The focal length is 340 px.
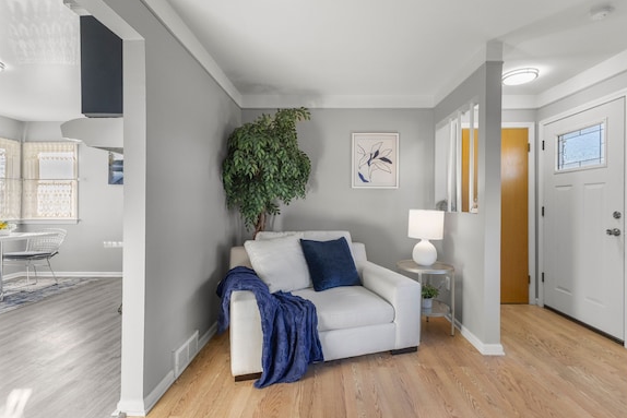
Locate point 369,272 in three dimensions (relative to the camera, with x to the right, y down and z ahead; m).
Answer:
(0.50, 0.56, 3.01)

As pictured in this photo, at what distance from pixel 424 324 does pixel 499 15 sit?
2.66 metres

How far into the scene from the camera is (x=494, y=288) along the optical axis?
2.60m

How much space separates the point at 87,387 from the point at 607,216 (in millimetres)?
4172

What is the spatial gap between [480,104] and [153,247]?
8.49 ft

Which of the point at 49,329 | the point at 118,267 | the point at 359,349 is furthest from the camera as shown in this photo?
the point at 118,267

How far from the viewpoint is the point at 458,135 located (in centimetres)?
322

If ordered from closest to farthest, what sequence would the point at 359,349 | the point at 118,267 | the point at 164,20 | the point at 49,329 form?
the point at 164,20 → the point at 359,349 → the point at 49,329 → the point at 118,267

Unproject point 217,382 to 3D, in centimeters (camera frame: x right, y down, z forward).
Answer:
(-61, 112, 223)

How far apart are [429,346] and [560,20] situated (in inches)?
101

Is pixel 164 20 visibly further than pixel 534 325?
No

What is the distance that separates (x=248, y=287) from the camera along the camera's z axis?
2.29 meters

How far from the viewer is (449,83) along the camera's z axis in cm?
332

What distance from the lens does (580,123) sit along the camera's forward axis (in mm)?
3183

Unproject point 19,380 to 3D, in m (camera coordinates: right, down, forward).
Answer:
(-1.89, 1.10, 2.26)

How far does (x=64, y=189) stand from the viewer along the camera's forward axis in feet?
17.9

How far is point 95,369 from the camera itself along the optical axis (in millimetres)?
2401

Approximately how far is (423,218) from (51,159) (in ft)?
18.7

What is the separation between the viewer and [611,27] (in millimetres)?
2316

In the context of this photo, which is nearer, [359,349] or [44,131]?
[359,349]

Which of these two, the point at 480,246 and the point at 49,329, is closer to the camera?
the point at 480,246

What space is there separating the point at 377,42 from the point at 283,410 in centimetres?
257

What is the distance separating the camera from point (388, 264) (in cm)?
387
